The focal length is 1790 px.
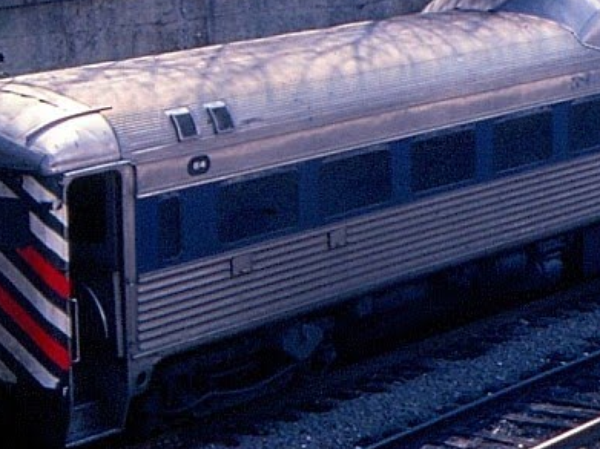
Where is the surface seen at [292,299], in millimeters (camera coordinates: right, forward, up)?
(-54, 13320, -556)

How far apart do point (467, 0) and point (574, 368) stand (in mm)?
4124

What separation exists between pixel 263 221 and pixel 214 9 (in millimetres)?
4627

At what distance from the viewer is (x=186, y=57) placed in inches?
536

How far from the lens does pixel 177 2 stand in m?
16.7

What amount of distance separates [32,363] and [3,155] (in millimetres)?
1397

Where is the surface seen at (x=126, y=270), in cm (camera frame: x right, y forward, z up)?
(-115, 1206, -30)

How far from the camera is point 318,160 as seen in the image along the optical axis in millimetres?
13324

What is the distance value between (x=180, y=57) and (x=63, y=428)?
122 inches

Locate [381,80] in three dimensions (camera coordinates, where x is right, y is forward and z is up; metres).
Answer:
(0.63, 13.88, 1.12)

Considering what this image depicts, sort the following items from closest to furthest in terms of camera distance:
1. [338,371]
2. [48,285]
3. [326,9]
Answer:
[48,285], [338,371], [326,9]

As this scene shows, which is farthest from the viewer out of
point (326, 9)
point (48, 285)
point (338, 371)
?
point (326, 9)

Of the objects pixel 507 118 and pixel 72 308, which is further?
pixel 507 118

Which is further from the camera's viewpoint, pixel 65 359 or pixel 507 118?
pixel 507 118

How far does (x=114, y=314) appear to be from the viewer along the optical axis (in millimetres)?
12092

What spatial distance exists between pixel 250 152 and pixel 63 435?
2.38m

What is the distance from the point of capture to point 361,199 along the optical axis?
13.7 meters

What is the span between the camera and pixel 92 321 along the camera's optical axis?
12145 mm

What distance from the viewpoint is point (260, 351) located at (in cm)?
1365

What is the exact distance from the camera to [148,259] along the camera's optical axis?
40.0 ft

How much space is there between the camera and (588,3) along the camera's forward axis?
51.9 feet

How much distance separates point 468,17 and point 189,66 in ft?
11.4

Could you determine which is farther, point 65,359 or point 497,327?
point 497,327
